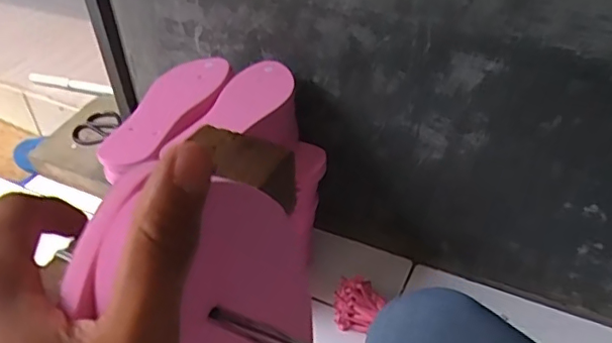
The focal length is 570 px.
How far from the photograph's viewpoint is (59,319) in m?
0.16

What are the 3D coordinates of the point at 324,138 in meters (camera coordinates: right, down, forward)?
(0.029, -0.051, 0.881)

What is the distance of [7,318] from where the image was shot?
155mm

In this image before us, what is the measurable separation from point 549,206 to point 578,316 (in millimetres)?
199

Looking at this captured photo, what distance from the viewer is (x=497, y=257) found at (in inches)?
33.55

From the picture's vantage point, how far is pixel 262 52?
0.85 meters

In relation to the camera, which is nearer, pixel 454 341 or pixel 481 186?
pixel 454 341

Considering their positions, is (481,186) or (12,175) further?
(12,175)

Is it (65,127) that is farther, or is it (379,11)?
(65,127)

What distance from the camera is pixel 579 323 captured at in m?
0.84

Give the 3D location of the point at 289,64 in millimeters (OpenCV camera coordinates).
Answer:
(-24, -158, 838)

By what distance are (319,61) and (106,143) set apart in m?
0.31

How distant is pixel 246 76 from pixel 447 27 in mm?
293

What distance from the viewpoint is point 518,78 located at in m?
0.68

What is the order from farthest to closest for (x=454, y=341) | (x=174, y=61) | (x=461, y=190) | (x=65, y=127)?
(x=65, y=127), (x=174, y=61), (x=461, y=190), (x=454, y=341)

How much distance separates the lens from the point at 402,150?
2.722ft

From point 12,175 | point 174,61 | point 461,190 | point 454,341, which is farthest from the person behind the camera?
point 12,175

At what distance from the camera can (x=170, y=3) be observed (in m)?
0.88

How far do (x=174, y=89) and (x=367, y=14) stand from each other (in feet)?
0.93

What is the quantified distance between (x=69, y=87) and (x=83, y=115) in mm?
237

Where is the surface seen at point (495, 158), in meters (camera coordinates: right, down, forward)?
(0.253, -0.017, 0.761)

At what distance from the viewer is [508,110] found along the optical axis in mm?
713

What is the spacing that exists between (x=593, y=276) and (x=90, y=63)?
1.17 meters
